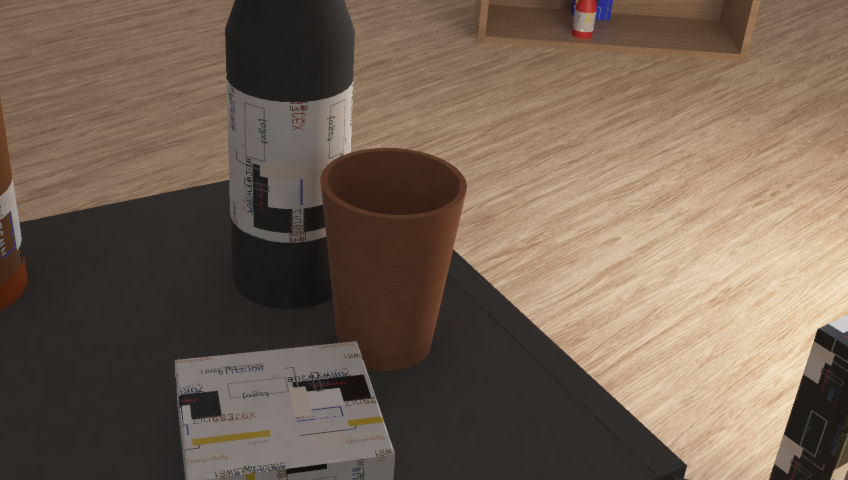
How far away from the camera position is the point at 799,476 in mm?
994

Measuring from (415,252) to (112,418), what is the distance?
0.151 m

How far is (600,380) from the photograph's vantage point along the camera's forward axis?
1.308 meters

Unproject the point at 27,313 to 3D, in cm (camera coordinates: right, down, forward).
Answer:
(-19.5, 3.6, 53.1)

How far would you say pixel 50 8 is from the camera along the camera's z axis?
223.0 centimetres

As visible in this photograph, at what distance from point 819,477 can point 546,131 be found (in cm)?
101.4

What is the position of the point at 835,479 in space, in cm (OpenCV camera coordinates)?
(37.1, 21.6, 97.2)

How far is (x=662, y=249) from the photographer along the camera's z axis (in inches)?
62.18

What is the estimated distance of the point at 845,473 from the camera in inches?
38.55

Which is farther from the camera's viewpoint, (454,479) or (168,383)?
(168,383)

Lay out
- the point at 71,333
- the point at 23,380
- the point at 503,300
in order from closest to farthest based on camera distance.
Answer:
the point at 23,380
the point at 71,333
the point at 503,300

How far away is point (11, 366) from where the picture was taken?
49.6 centimetres

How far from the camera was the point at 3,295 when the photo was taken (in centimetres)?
53.0

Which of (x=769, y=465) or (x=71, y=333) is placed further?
(x=769, y=465)

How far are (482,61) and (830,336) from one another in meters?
1.319

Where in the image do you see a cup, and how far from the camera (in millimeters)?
(390,250), 467 millimeters

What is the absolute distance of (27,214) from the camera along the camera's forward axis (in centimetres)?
154.1

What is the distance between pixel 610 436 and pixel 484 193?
121.3 centimetres
